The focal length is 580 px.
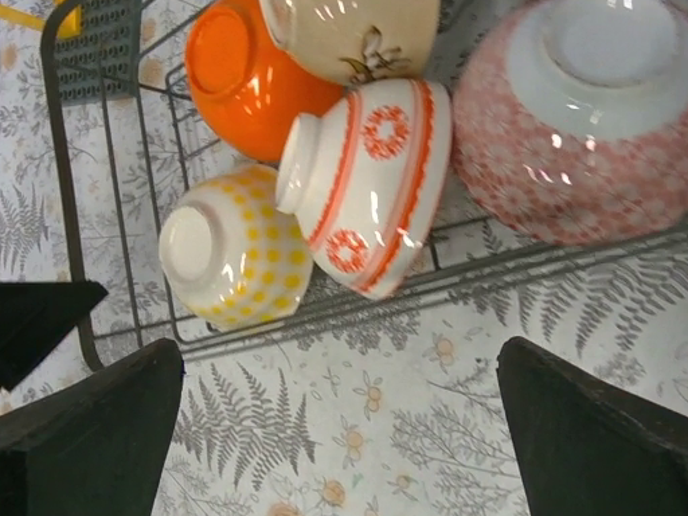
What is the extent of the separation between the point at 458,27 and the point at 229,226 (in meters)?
0.182

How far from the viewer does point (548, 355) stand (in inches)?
4.94

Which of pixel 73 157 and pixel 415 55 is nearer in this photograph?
pixel 415 55

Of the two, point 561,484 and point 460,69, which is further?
point 460,69

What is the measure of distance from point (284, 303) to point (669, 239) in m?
0.219

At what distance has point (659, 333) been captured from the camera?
28.7 centimetres

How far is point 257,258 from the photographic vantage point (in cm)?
35.3

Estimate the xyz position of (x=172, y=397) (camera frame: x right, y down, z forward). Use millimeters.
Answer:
(-42, 34, 140)

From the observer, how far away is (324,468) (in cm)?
40.3

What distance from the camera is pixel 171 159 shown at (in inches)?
19.63

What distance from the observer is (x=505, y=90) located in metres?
0.224

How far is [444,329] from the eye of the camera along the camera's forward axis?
353 millimetres

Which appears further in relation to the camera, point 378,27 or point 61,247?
point 61,247

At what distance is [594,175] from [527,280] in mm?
121

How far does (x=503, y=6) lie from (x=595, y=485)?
309mm

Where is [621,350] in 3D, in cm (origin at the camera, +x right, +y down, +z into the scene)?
(14.3, 4.7, 29.7)

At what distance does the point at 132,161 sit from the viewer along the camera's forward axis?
0.529 meters
